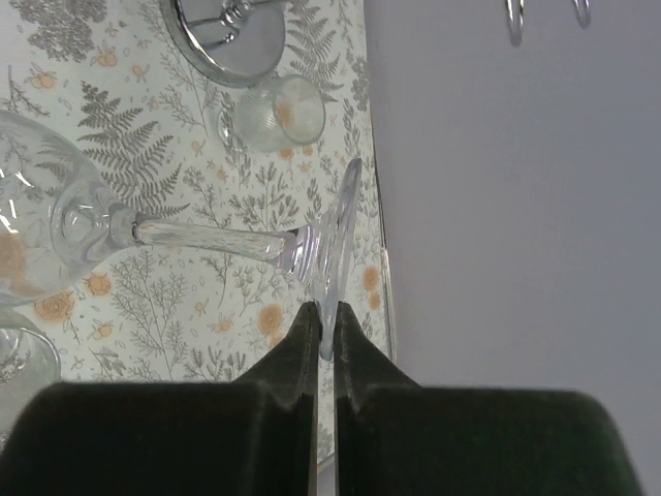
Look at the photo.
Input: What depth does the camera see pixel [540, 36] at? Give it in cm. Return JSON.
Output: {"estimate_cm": 47.2}
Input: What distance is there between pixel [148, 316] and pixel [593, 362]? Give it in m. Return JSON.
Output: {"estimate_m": 0.530}
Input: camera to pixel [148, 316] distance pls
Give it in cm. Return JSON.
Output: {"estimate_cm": 41.5}
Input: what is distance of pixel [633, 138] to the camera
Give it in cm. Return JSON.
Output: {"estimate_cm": 43.0}
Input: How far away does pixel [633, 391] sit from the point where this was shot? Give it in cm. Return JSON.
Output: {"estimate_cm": 47.9}
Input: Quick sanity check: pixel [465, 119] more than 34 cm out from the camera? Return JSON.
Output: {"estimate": true}
